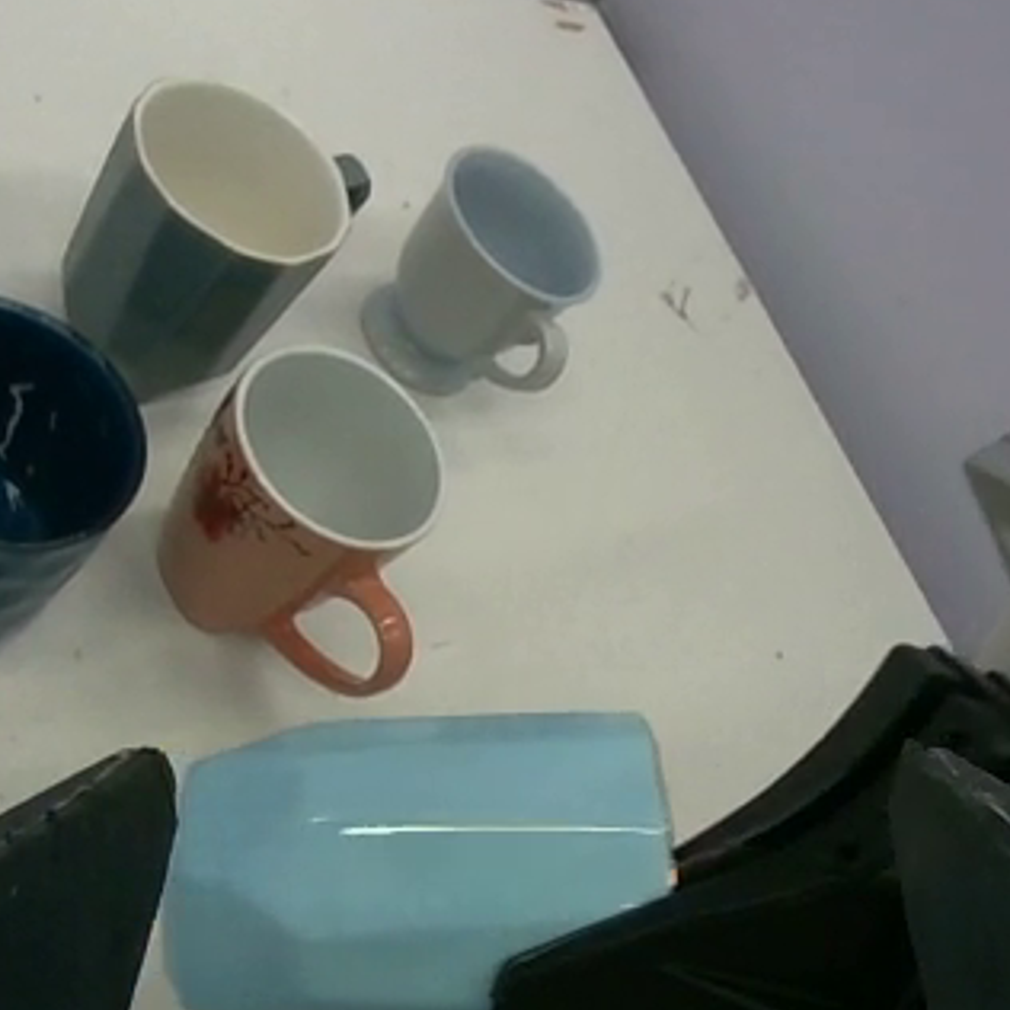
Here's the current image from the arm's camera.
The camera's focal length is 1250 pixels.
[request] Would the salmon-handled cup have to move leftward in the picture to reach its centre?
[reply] No.
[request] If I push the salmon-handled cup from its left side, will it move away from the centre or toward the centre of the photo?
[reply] Toward the centre.
